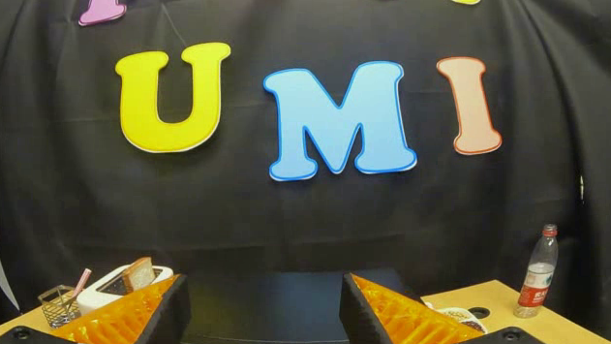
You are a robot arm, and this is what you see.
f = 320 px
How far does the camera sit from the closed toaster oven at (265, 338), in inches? 10.9 in
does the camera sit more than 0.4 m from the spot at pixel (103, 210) yes
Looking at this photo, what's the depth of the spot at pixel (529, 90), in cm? 75.9 cm
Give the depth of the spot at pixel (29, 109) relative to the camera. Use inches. 26.8 in
